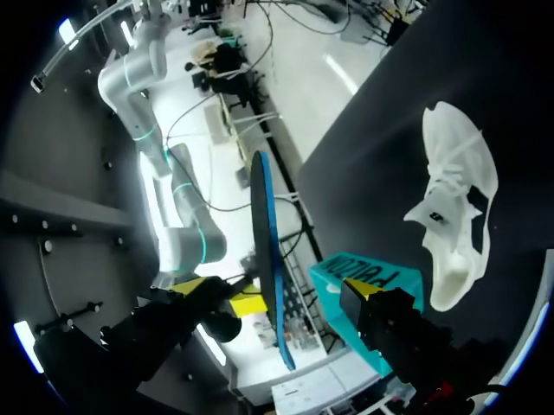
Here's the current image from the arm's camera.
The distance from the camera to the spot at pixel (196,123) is 317 centimeters.
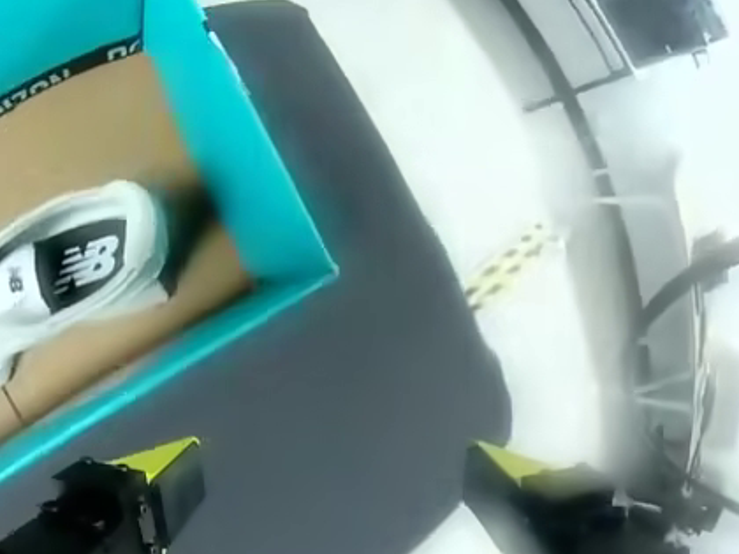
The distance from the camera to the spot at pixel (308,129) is 35 centimeters.
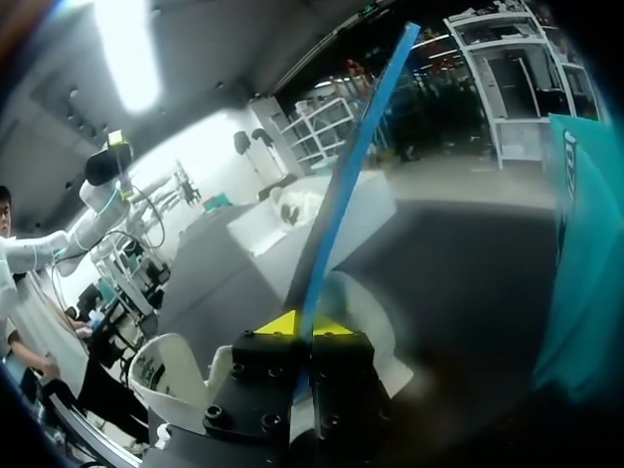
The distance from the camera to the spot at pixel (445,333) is 16 centimeters.
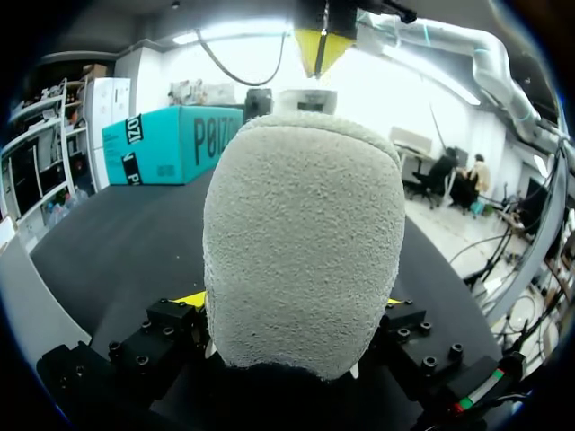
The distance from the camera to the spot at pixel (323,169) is 5 centimeters.
